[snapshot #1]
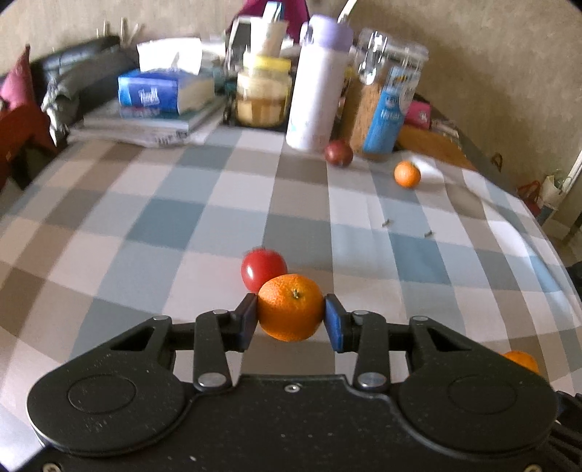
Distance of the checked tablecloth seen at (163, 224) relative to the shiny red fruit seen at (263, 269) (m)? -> Roughly 0.121 meters
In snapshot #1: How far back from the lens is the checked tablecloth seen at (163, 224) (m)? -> Roughly 0.241 meters
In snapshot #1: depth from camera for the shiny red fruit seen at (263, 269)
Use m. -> Roughly 0.191 meters
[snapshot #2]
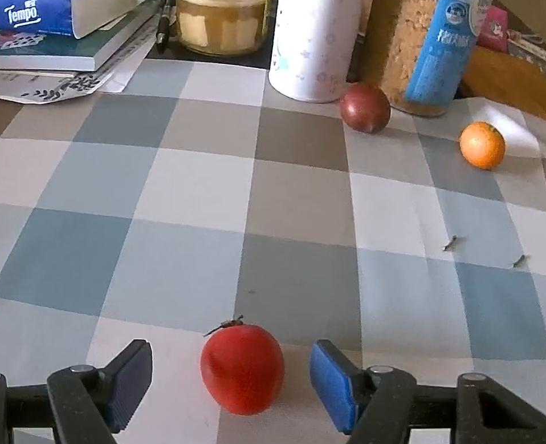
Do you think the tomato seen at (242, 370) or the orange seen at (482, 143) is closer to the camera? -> The tomato
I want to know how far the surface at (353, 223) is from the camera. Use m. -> Roughly 0.256 meters
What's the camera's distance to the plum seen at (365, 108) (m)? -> Roughly 0.302 meters
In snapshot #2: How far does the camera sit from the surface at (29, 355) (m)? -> Roughly 0.171 meters
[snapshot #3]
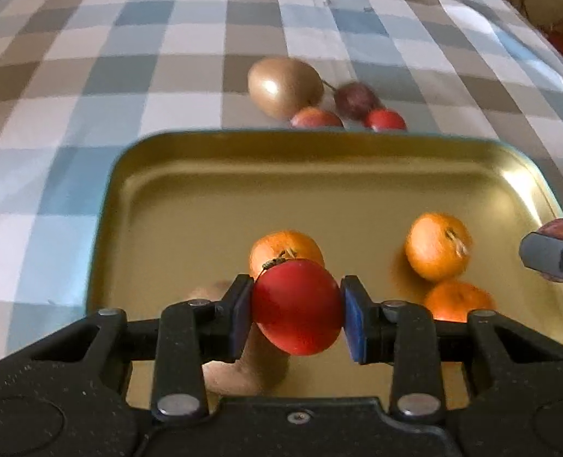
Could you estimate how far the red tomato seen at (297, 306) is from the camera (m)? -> Roughly 0.134 meters
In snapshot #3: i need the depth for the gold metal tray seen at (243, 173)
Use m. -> Roughly 0.281 meters
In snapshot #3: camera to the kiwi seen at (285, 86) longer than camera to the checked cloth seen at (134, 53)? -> No
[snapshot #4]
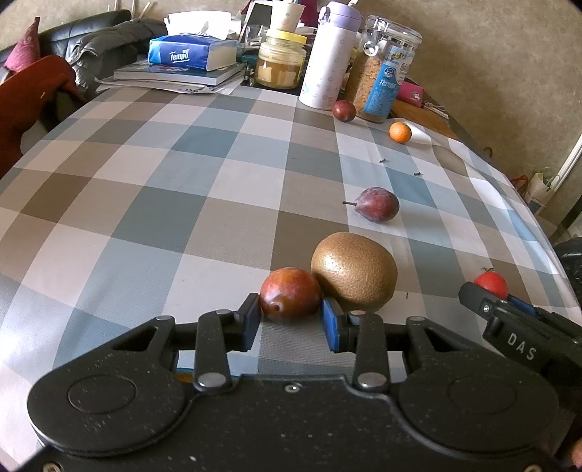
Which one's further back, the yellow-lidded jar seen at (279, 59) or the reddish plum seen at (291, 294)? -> The yellow-lidded jar
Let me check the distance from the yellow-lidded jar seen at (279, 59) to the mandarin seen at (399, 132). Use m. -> Roughly 0.249 meters
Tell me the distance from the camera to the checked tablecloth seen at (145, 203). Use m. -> Roughly 0.210 meters
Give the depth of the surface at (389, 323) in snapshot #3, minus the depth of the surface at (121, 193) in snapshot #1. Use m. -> -0.158 meters
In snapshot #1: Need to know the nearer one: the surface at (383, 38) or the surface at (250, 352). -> The surface at (250, 352)
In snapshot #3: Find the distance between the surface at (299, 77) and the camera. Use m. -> Roughly 0.292 meters
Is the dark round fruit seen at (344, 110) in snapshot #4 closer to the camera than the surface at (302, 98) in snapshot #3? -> No
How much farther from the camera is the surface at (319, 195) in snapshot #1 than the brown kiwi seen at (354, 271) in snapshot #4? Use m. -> 0.154 meters
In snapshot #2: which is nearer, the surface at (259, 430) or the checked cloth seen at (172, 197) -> The surface at (259, 430)
